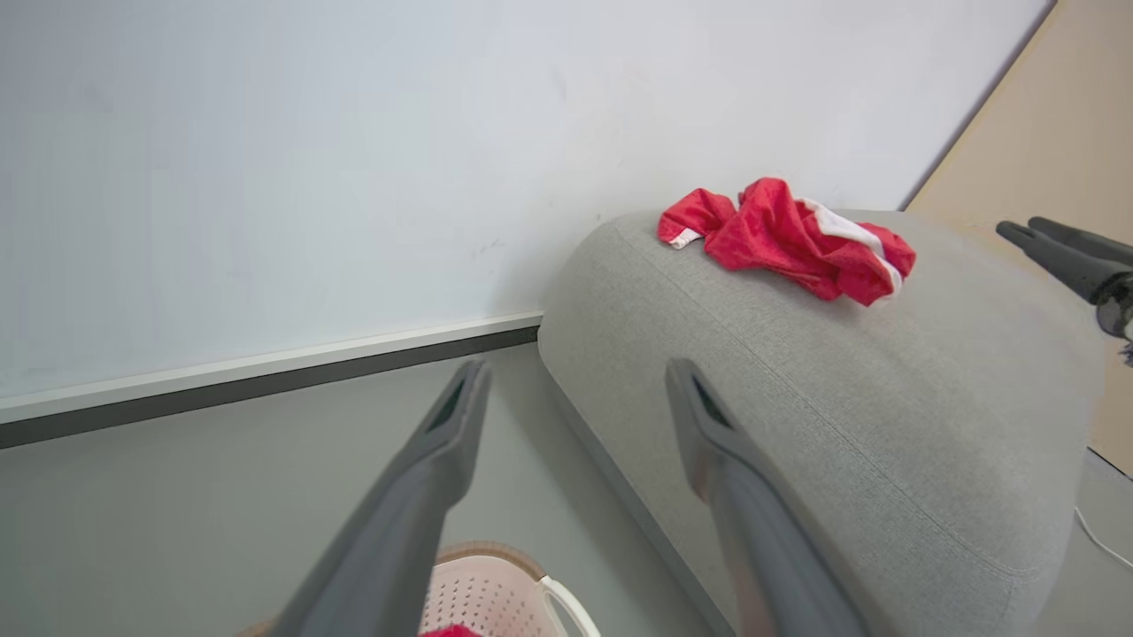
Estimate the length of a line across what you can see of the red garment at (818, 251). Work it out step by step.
Actual size ≈ 23.3 cm
Opposite edges: (686, 196), (901, 286)
Apparent size = sqrt((901 - 686)^2 + (286 - 196)^2) = 233 px
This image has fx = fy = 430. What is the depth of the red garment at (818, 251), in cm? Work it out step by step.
Depth = focal length * actual size / apparent size = 430 * 23.3 / 233 = 43.0 cm
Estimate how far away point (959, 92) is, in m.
1.12
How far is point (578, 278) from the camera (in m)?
0.54
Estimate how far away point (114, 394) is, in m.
0.46
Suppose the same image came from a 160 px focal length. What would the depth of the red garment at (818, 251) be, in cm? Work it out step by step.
Depth = focal length * actual size / apparent size = 160 * 23.3 / 233 = 16.0 cm
